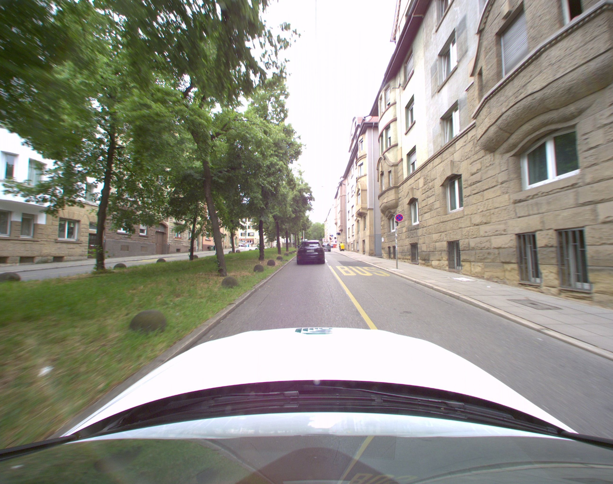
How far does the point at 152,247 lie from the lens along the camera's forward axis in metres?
26.3

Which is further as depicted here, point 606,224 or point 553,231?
point 553,231

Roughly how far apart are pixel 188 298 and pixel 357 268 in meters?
9.75

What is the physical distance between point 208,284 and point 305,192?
1621 centimetres

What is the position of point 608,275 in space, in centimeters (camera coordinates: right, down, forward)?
(639, 74, 492)

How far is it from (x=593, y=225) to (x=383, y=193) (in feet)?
45.3

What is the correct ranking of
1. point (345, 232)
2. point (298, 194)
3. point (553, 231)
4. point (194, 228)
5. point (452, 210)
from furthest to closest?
1. point (345, 232)
2. point (298, 194)
3. point (194, 228)
4. point (452, 210)
5. point (553, 231)

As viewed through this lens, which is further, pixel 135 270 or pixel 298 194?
pixel 298 194

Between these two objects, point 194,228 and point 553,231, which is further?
point 194,228

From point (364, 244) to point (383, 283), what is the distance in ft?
70.8

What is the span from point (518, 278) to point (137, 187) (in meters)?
14.5

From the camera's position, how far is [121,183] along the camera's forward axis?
1002cm

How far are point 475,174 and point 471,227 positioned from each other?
208 centimetres

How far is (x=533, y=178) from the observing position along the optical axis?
7241mm

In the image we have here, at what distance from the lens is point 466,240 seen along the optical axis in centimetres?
944

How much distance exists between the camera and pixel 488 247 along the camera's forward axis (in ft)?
27.3

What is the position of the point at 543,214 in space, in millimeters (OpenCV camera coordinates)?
(6392, -708, 6311)

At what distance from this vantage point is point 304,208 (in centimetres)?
2369

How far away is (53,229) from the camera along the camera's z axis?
16.3 m

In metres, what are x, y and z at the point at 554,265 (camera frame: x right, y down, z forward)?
(6.47, 0.66, 6.08)

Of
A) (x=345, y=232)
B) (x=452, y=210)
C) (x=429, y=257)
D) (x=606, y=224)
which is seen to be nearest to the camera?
(x=606, y=224)

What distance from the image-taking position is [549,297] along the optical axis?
586 centimetres

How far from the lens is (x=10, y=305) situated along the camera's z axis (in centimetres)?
434
